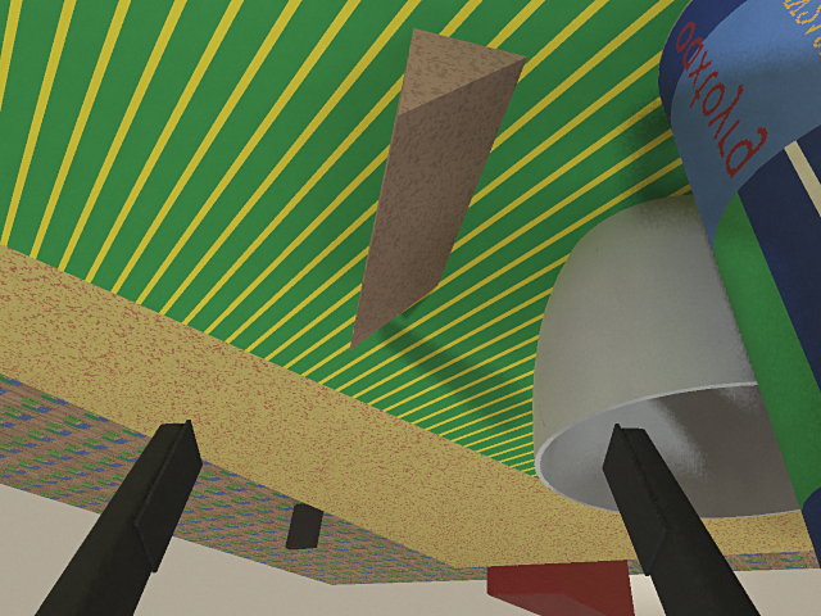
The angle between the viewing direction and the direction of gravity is 53°.
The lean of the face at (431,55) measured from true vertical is 0°.
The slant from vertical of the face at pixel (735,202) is 0°.
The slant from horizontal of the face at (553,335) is 83°.
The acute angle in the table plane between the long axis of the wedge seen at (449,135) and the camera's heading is 8°.
